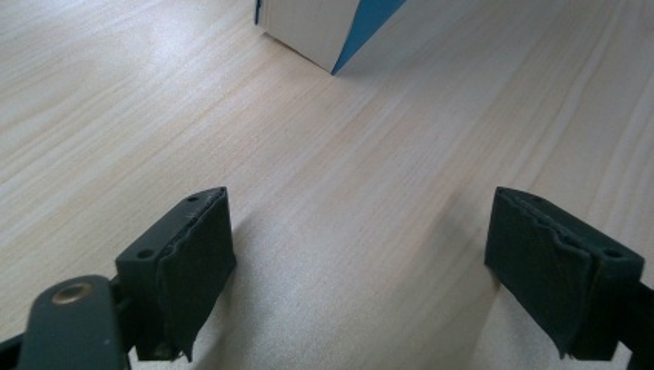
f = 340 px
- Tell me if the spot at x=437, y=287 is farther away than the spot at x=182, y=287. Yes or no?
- Yes
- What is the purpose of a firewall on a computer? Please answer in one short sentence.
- A firewall monitors network traffic and blocks unauthorised connections.
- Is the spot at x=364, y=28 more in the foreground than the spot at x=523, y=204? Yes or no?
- No
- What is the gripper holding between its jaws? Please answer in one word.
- Nothing
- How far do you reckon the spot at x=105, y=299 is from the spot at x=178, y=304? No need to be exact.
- 13 mm
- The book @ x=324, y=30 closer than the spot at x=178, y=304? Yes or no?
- No
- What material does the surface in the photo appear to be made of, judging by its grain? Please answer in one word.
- Wood
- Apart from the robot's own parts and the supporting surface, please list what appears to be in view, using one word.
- Book
